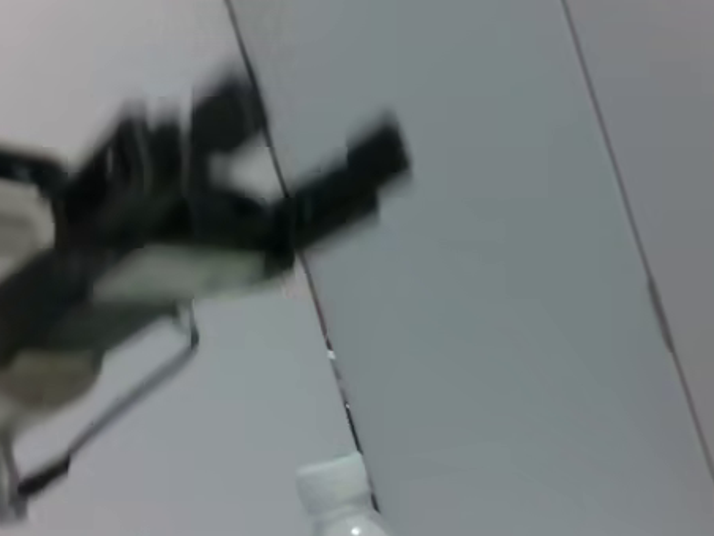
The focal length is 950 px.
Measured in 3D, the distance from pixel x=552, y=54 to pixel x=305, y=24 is 31.1 cm.
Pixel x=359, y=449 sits 96.9 cm from the camera.
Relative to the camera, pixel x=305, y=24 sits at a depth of 90.8 cm.
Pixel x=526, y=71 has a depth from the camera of 69.4 cm.
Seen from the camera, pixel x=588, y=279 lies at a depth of 68.1 cm.
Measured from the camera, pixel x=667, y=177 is 61.1 cm away.
